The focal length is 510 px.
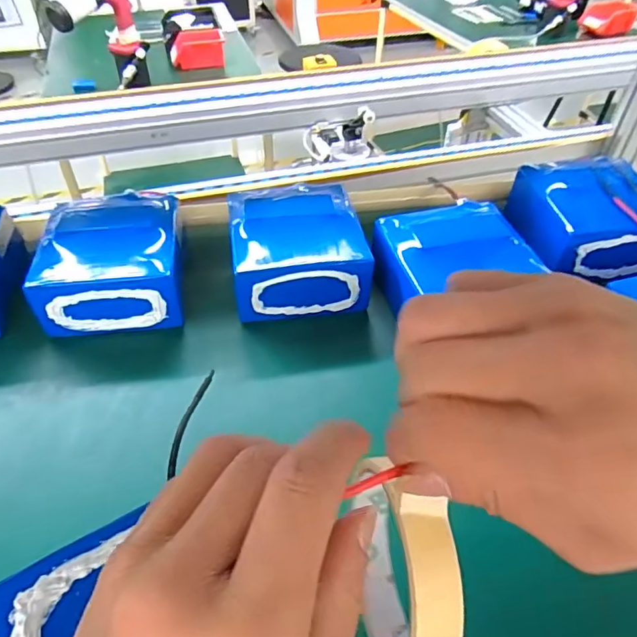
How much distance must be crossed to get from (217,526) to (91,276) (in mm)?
403

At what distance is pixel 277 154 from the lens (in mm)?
2206

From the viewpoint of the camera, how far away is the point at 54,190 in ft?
4.438

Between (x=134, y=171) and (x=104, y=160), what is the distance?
0.377ft

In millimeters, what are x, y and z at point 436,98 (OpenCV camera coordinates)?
(316, -590, 1402)

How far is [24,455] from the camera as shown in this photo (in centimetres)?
43.1

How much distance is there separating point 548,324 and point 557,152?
106.4cm

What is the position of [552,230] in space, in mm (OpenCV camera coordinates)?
(259, -97, 579)

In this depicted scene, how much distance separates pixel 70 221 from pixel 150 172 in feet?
5.458

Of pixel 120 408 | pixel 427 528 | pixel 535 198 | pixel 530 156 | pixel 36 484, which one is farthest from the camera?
pixel 530 156

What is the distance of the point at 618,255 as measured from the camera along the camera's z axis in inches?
22.28

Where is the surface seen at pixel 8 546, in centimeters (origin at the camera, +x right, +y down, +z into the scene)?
(-23.5, 17.3, 38.1)

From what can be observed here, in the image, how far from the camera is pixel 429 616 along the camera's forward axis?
19.0 cm

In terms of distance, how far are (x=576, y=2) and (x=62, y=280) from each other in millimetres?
1584

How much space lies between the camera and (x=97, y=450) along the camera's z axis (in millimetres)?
433

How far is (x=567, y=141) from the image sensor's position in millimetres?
1054

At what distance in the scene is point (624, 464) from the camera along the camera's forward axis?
127mm

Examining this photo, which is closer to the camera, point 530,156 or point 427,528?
point 427,528

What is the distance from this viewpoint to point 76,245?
1.696 feet

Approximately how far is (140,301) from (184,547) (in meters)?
0.411

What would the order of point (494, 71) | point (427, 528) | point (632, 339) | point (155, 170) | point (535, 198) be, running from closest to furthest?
point (632, 339)
point (427, 528)
point (535, 198)
point (494, 71)
point (155, 170)

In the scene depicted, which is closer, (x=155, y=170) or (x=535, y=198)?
(x=535, y=198)

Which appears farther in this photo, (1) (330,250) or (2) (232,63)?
(2) (232,63)
